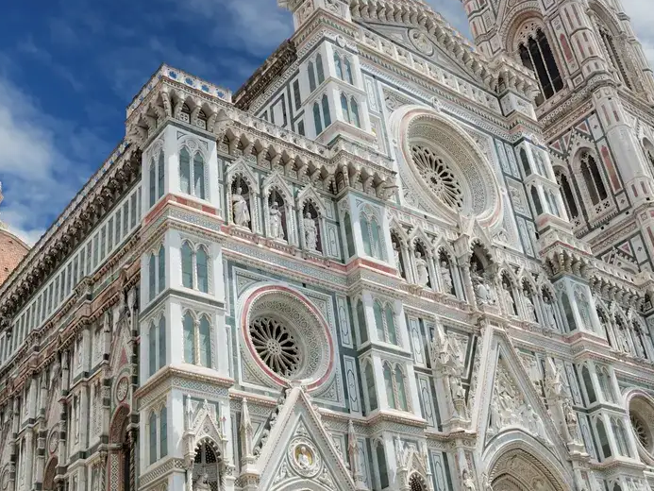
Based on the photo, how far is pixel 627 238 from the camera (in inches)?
1724

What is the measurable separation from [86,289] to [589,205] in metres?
29.0

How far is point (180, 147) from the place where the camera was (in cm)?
2406

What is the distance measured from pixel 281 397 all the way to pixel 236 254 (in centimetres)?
412

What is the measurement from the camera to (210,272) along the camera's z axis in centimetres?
2249

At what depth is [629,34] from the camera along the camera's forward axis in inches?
2137

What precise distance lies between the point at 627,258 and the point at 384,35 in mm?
17329

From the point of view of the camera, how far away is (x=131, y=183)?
2670 cm

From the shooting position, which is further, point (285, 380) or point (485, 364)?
point (485, 364)

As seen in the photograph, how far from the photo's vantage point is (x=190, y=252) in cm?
2239

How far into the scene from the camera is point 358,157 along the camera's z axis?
91.2 ft

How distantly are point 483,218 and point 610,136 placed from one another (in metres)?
16.8

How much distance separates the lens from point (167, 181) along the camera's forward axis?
905 inches

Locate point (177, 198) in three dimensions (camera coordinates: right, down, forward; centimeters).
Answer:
(-392, -123, 2285)

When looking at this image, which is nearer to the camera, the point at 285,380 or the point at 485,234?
the point at 285,380

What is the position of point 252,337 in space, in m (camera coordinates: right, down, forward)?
(-2.00, 2.45, 23.37)

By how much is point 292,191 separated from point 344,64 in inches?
261

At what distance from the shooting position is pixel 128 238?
83.1 ft

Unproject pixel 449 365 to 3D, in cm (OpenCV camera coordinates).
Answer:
(362, 356, 2632)

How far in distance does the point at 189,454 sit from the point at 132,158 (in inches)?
411

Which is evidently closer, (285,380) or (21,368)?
(285,380)

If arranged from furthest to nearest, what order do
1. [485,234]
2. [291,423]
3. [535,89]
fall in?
1. [535,89]
2. [485,234]
3. [291,423]

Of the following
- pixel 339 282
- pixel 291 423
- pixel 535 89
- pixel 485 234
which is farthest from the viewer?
pixel 535 89
